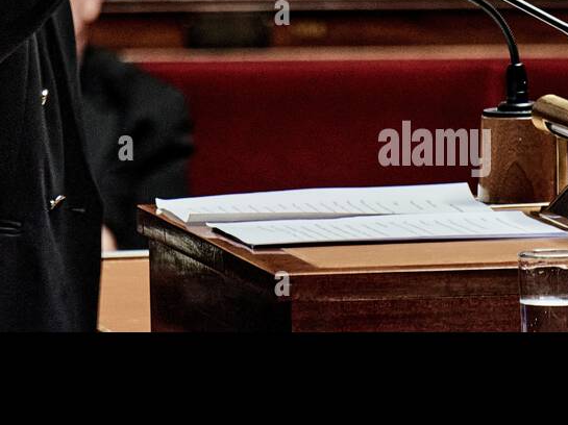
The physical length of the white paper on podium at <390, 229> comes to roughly 0.30 m.
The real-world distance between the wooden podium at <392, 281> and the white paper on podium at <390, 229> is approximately 0.14 m.
